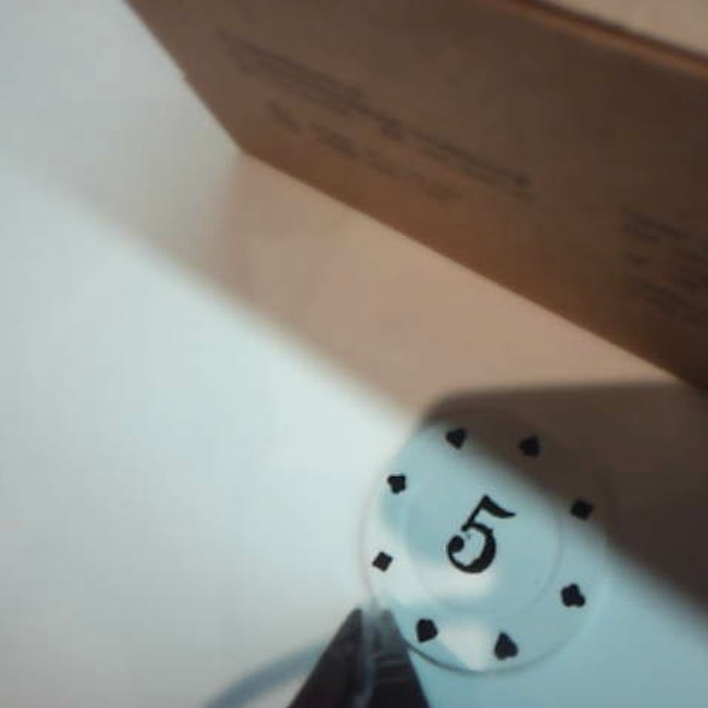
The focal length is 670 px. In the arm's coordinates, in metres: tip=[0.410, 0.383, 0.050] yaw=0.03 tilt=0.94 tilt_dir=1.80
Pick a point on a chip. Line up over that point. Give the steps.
Chip: at (478, 540)
Spot straight below the gripper: (396, 612)
Gap right in the image ≈ 0.013 m
Gap up in the image ≈ 0.011 m
Image right, in the arm's axes = (cos(yaw), sin(yaw)) = (cos(0.03), sin(0.03)) = (1.000, 0.030)
Image up, in the arm's axes = (-sin(yaw), cos(yaw)) = (-0.030, 1.000)
Move = gap right × image right + gap up × image up = 0.013 × (1.000, 0.030) + 0.011 × (-0.030, 1.000) = (0.013, 0.011) m
New position = tip + move = (0.410, 0.383) + (0.013, 0.011) = (0.423, 0.394) m
Length of the move = √(0.013² + 0.011²) = 0.017 m
Lined up already (within 0.02 m)? 0.017 < 0.02, so yes
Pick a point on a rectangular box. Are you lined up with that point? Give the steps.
Rectangular box: at (618, 223)
Spot straight below the gripper: (396, 612)
Gap right in the image ≈ 0.037 m
Gap up in the image ≈ 0.040 m
Image right, in the arm's axes = (cos(yaw), sin(yaw)) = (cos(0.03), sin(0.03)) = (1.000, 0.030)
Image up, in the arm's axes = (-sin(yaw), cos(yaw)) = (-0.030, 1.000)
Move = gap right × image right + gap up × image up = 0.037 × (1.000, 0.030) + 0.040 × (-0.030, 1.000) = (0.036, 0.041) m
New position = tip + move = (0.410, 0.383) + (0.036, 0.041) = (0.446, 0.424) m
Length of the move = √(0.036² + 0.041²) = 0.055 m
Lined up (within 0.02 m)? 0.055 ≥ 0.02, so no
